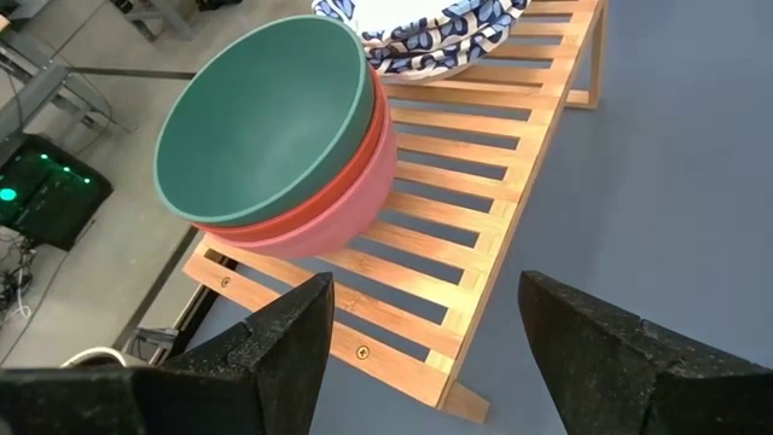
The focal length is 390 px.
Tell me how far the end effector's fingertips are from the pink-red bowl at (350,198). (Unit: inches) 4.6 inches
